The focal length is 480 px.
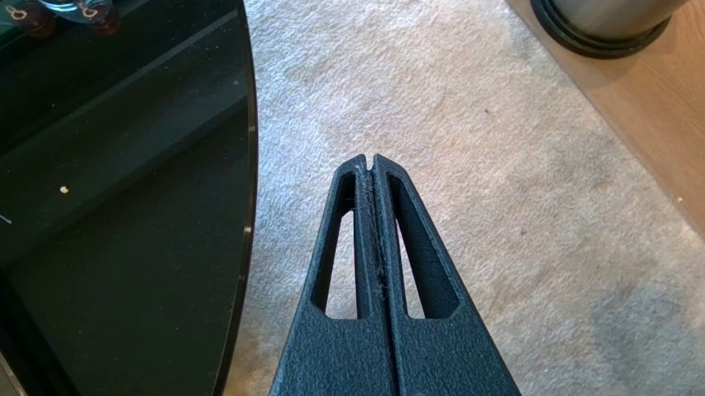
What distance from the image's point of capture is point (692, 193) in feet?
2.456

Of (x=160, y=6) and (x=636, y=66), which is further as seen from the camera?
(x=636, y=66)

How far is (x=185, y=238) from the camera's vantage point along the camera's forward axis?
0.237 meters

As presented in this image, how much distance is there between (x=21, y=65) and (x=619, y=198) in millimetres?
756

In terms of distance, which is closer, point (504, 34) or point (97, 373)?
point (97, 373)

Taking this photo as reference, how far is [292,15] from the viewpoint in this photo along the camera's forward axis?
0.752 m

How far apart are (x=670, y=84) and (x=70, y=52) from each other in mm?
847

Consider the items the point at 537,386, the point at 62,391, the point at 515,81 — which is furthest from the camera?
the point at 515,81

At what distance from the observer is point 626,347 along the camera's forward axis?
69.2 cm

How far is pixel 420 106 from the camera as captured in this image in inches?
29.08

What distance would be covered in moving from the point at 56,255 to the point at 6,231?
0.032 meters

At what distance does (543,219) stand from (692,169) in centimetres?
25.5

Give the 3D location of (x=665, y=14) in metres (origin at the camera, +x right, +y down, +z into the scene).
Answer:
(0.443, -0.261, 0.697)

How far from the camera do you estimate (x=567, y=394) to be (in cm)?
67.4

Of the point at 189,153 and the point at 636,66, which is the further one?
the point at 636,66

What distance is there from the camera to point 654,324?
0.701 meters

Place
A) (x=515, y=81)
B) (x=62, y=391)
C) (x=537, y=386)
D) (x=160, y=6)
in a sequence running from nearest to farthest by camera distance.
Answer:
1. (x=62, y=391)
2. (x=160, y=6)
3. (x=537, y=386)
4. (x=515, y=81)

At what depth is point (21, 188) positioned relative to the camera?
0.248 meters

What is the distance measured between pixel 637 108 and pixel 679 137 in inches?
3.02

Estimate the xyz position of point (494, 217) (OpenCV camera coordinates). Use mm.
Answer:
(207, 30, 714)

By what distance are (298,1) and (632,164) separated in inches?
22.59

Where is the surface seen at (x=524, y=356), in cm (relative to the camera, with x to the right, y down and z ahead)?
(23.9, 22.2, 67.9)

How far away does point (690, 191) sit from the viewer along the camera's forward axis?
2.459 ft
